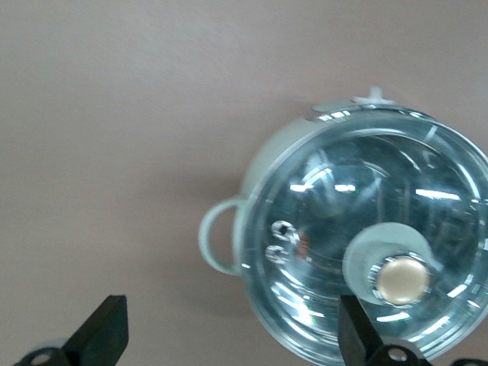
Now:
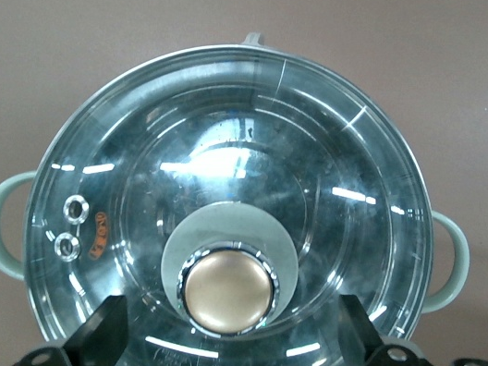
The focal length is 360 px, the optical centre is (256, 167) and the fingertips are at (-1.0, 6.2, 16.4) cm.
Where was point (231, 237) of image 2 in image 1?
[396, 246]
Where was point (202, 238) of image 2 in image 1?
[376, 248]
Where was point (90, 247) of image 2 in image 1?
[294, 253]
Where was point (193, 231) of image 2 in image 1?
[369, 243]
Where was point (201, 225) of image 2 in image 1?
[373, 239]
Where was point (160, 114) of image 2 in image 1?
[324, 157]
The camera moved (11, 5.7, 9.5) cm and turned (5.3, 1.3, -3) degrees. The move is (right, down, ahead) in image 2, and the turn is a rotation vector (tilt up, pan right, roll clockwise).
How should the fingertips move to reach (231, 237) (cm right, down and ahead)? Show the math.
Same point in image 1: (396, 246)
Lens distortion: small
Corrected for the turn = (396, 246) rotated by (-5.3, -1.3, 3) degrees = (385, 288)
Shift in x = 385 − 231 = 154 px
Pixels from centre = 385 − 256 = 129 px
Depth = (focal length × move right − pixels from centre × move ahead) / shift = (360 × 11 − 129 × 9.5) / 154 = (3960 − 1225.5) / 154 = 2734.5 / 154 = 17.8 cm
Right of the camera = (x − centre x) × depth / focal length = (231 − 256) × 17.8 / 360 = -1.2 cm
Down from the camera = (y − centre y) × depth / focal length = (237 − 167) × 17.8 / 360 = 3.5 cm
From the fingertips = (right, down, depth) − fingertips = (-1.2, 3.5, 17.8) − (-1.0, 6.2, 16.4) = (-0.2, -2.7, 1.4) cm
Would closing now pinch that exact spot? no
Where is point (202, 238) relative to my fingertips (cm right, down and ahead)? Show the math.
Same point in image 1: (376, 248)
Lens distortion: small
Corrected for the turn = (376, 248) rotated by (-5.3, -1.3, 3) degrees = (365, 289)
Shift in x = 365 − 202 = 163 px
Pixels from centre = 365 − 256 = 109 px
Depth = (focal length × move right − pixels from centre × move ahead) / shift = (360 × 11 − 109 × 9.5) / 163 = (3960 − 1035.5) / 163 = 2924.5 / 163 = 17.9 cm
Right of the camera = (x − centre x) × depth / focal length = (202 − 256) × 17.9 / 360 = -2.7 cm
Down from the camera = (y − centre y) × depth / focal length = (238 − 167) × 17.9 / 360 = 3.5 cm
From the fingertips = (right, down, depth) − fingertips = (-2.7, 3.5, 17.9) − (-1.0, 6.2, 16.4) = (-1.7, -2.7, 1.5) cm
Would closing now pinch that exact spot? no
